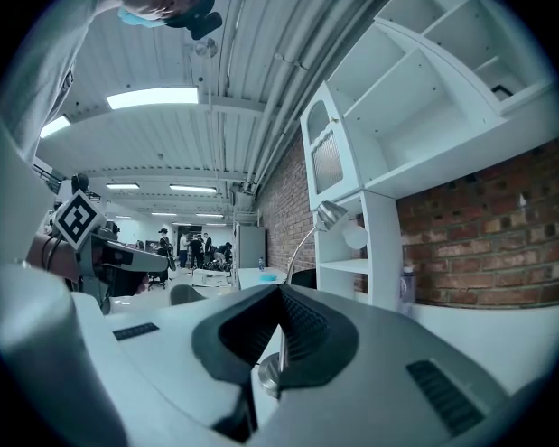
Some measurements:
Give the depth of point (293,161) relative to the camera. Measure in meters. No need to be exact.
Depth: 1.60 meters.

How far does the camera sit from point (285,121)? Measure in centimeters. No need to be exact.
About 146 centimeters.

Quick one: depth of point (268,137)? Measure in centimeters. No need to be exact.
Looks like 177 centimeters.

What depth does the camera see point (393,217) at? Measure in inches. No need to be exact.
About 17 inches.

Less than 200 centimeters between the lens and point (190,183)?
no

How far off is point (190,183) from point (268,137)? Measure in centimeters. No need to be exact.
Roughly 261 centimeters.

